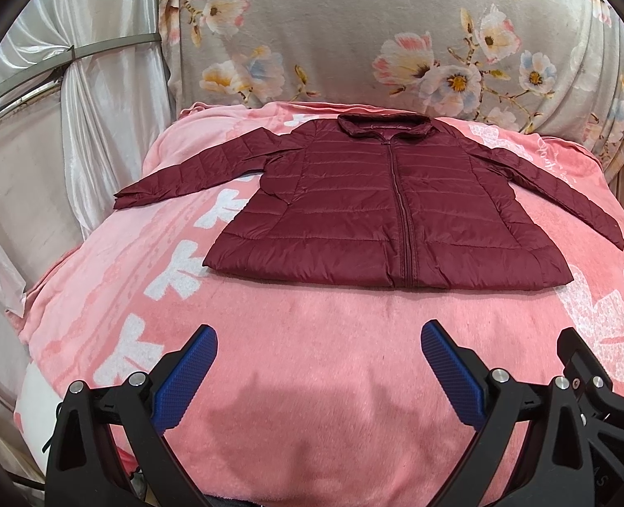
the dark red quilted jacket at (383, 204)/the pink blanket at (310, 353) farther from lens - The dark red quilted jacket.
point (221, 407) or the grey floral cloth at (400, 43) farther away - The grey floral cloth at (400, 43).
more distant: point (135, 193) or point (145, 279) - Point (135, 193).
